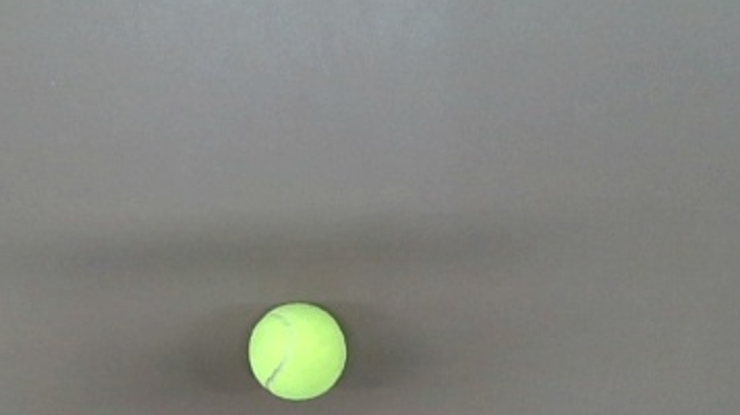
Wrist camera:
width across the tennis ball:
6 centimeters
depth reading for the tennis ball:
51 centimeters
